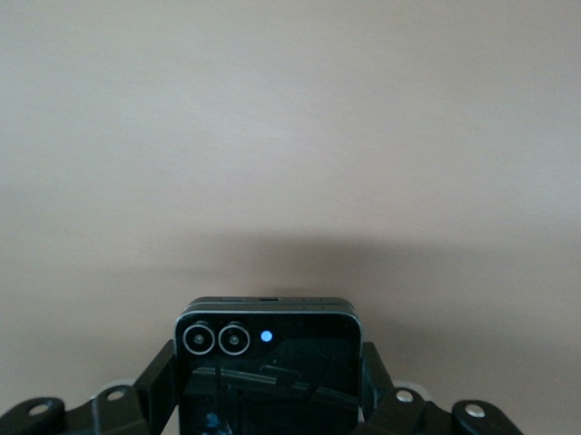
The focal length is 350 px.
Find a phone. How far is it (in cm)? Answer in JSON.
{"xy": [269, 366], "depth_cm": 13.9}
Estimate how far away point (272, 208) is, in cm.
22.3
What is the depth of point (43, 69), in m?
0.211
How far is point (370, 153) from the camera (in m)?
0.220
